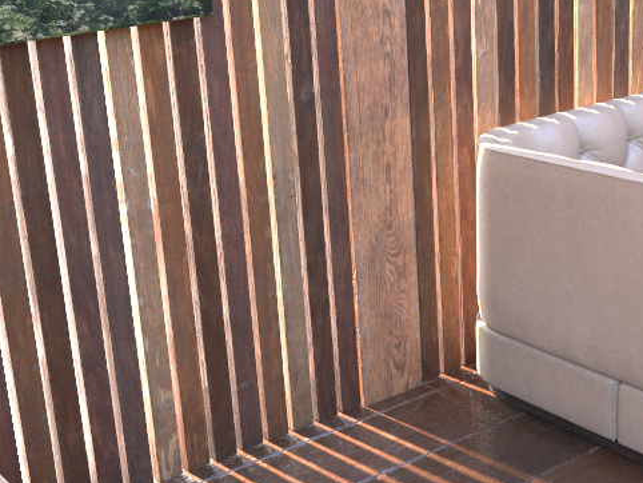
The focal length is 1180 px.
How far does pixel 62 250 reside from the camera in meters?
3.20

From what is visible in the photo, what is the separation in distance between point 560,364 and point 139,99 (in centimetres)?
148

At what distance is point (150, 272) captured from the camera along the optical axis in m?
3.34

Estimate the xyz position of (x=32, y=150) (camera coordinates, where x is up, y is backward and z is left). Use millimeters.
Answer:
(236, -3068, 747)

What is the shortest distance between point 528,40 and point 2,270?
6.38ft

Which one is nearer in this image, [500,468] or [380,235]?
[500,468]

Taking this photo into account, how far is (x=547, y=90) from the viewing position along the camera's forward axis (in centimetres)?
411

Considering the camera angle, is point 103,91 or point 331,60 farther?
point 331,60

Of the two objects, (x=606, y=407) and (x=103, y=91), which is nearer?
(x=103, y=91)

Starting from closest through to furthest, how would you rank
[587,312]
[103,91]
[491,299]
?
[103,91]
[587,312]
[491,299]

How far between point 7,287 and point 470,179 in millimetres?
1625

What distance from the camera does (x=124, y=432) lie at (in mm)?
3407

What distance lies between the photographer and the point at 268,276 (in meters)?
3.59

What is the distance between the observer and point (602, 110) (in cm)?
406

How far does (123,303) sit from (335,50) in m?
0.99

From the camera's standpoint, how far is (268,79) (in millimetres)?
3437

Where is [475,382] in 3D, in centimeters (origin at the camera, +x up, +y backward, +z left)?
(-48, -404, -53)

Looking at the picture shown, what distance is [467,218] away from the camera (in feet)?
13.2

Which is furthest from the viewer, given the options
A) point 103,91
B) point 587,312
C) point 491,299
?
point 491,299

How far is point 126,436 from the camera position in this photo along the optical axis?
11.2ft

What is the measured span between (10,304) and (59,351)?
20cm

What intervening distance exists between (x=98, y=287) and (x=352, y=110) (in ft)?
3.12

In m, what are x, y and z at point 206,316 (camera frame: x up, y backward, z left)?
(-0.22, -3.49, 0.34)
